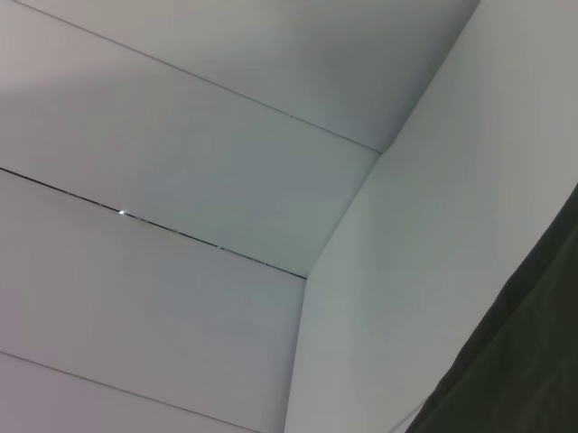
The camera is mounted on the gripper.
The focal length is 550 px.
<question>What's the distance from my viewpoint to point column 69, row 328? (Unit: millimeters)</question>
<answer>Its depth is about 1020 mm.</answer>
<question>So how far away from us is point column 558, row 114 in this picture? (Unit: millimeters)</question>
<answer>Around 523 mm.</answer>
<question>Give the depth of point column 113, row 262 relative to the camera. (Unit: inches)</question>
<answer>It's 45 in away.</answer>
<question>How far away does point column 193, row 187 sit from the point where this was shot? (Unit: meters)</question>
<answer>Close to 1.16 m.</answer>
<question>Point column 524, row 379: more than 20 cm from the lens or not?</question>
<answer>yes</answer>
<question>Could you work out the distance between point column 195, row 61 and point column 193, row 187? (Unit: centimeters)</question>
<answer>Estimated: 28 cm.</answer>
